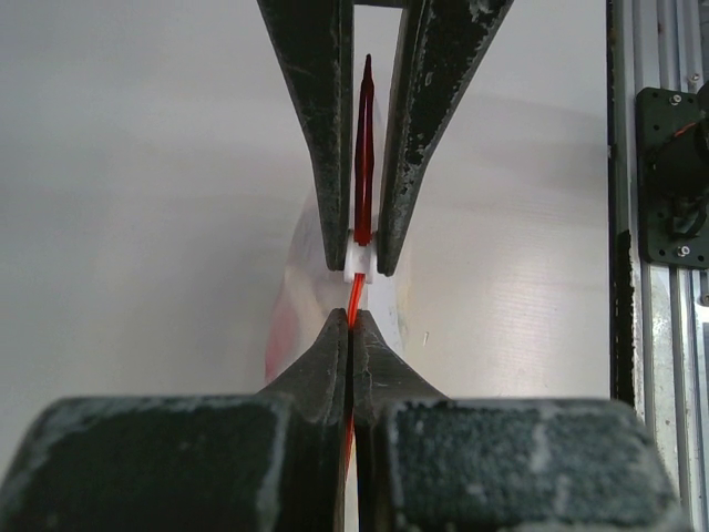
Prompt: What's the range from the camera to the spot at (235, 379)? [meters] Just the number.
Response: 0.381

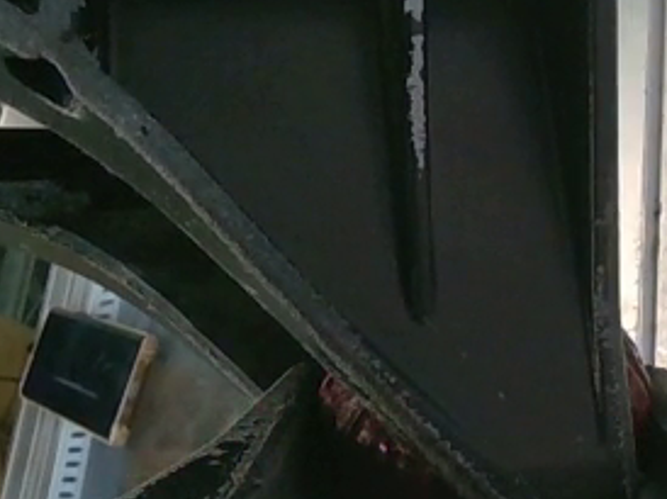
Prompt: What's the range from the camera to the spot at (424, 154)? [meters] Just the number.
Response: 0.108

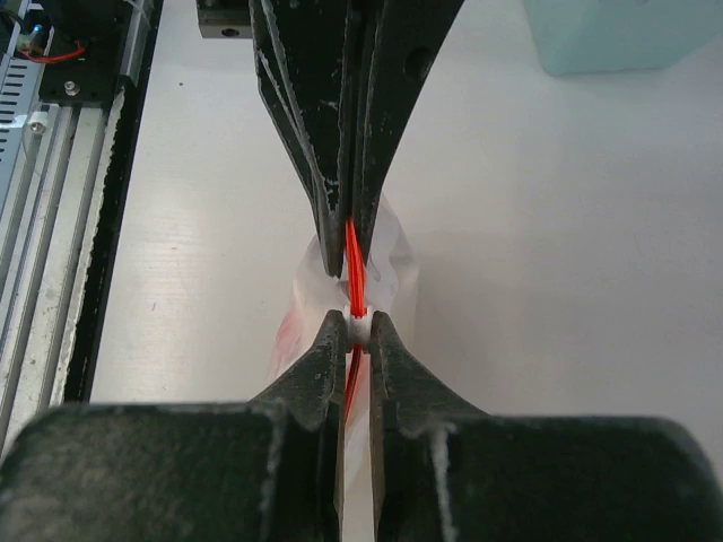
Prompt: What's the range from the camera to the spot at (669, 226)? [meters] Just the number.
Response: 0.465

